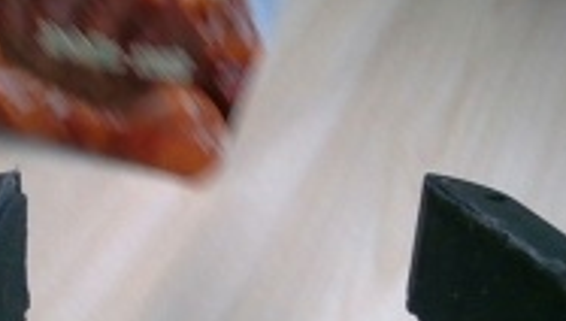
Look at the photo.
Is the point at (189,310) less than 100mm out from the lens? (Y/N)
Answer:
N
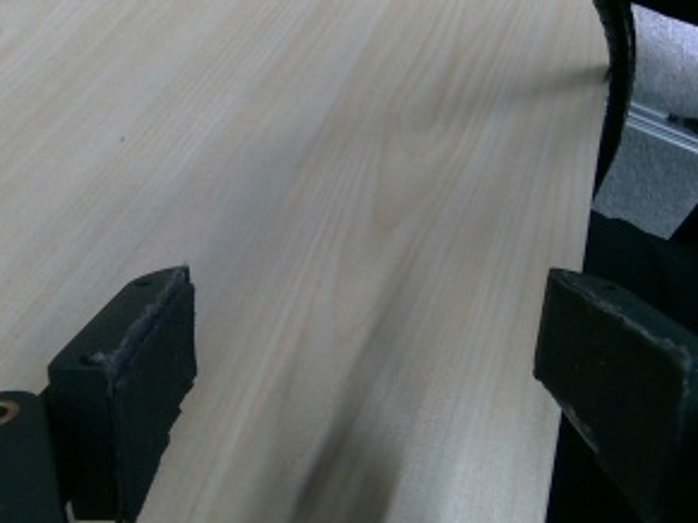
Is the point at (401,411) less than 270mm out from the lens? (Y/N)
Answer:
Y
